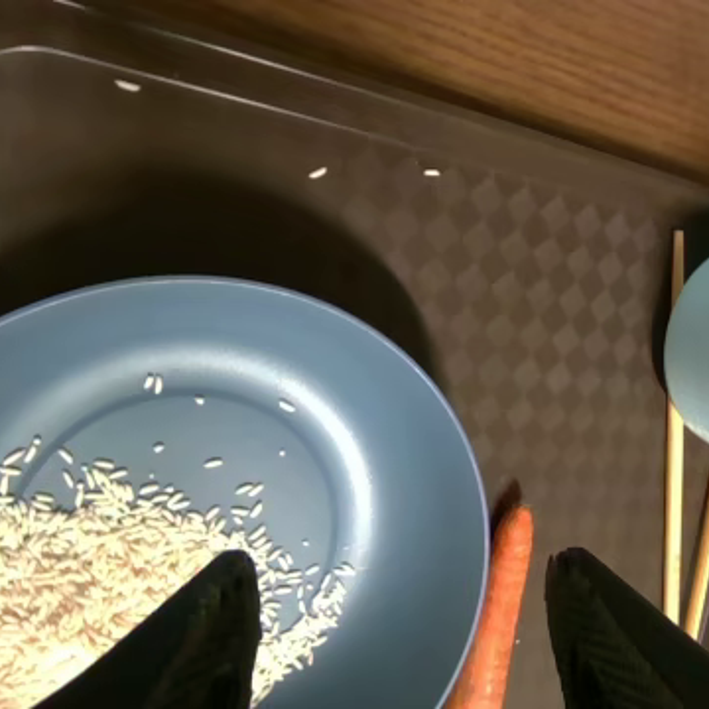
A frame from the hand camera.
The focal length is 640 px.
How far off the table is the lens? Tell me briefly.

The camera is 231 mm above the table.

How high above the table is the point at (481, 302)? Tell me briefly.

The point at (481, 302) is 0 mm above the table.

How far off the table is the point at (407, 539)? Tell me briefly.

The point at (407, 539) is 16 mm above the table.

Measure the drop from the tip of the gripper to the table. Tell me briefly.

To bring its tips level with the table, the hand must descend 149 mm.

